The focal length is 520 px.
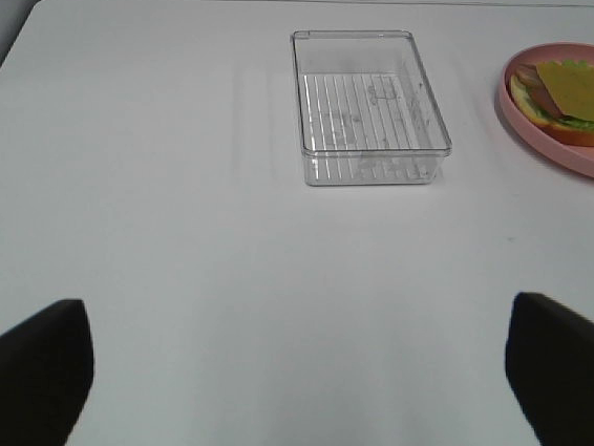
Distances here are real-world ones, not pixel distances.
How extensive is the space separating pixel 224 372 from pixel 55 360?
0.892 ft

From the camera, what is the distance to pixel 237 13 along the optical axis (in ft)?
2.163

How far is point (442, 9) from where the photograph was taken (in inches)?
27.10

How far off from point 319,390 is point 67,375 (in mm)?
271

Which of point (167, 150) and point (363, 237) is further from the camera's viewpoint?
point (167, 150)

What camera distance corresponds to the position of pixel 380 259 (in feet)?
1.414

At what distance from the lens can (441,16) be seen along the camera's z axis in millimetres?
678

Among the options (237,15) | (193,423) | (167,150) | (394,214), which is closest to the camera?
(193,423)

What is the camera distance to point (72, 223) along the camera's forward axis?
43.8cm

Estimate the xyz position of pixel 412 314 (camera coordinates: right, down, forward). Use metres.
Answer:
(0.089, 0.070, 0.401)

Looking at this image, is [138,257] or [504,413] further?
[138,257]

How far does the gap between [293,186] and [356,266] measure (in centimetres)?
10.1

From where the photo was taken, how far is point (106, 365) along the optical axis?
1.197ft

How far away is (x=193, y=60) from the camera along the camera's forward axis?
0.590 meters

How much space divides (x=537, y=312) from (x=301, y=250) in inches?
12.88

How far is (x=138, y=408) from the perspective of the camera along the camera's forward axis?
1.142 feet

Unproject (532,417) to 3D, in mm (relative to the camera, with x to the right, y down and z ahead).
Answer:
(50, 41, 114)

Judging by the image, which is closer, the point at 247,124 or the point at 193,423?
the point at 193,423

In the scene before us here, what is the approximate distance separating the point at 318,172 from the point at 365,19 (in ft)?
0.969

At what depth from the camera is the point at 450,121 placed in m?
0.546

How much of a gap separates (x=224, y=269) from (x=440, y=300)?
0.172m

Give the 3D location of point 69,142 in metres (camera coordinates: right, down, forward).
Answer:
(-0.218, -0.078, 0.498)

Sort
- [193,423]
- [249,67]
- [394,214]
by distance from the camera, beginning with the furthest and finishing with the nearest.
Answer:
[249,67] → [394,214] → [193,423]
